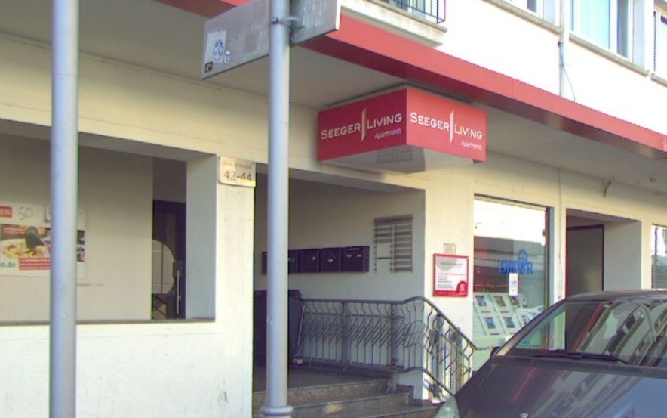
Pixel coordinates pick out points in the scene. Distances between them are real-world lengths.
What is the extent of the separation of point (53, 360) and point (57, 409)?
383 millimetres

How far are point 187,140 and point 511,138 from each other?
4.52m

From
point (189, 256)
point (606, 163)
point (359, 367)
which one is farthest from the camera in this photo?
point (606, 163)

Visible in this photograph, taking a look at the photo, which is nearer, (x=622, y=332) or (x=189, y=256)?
(x=622, y=332)

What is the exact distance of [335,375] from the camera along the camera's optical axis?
927 centimetres

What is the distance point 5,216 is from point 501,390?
5.34m

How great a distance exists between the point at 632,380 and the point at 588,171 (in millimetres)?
7920

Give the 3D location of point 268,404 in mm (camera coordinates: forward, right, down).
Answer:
(7642, -682, 1953)

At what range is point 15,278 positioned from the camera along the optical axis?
25.0 ft

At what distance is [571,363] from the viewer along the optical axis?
16.0 ft

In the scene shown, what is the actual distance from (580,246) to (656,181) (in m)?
4.51

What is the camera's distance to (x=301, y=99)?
9.32ft

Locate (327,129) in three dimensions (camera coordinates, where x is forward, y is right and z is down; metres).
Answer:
(7.70, -0.07, -0.76)

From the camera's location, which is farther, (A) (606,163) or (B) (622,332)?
(A) (606,163)

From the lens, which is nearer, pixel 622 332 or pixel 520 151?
pixel 622 332

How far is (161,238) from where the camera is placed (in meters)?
8.93

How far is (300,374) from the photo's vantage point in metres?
9.18

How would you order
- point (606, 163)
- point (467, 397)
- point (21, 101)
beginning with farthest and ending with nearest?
point (606, 163)
point (21, 101)
point (467, 397)

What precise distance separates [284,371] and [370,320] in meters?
1.28

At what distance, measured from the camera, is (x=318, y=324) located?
10.1 meters

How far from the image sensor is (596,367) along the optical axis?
15.6 feet

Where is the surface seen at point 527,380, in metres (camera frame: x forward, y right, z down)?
(4.87, 1.28, 1.08)

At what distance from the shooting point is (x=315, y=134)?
7.92 m
